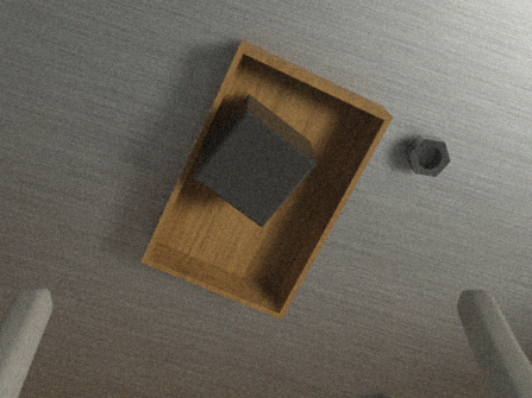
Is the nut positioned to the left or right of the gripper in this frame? Right
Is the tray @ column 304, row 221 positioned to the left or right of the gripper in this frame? Right
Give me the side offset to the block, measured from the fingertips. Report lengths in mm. Left by 1 mm
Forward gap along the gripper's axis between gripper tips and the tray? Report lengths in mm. 113 mm
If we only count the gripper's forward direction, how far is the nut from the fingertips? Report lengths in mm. 119 mm
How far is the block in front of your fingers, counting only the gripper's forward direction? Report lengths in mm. 91 mm
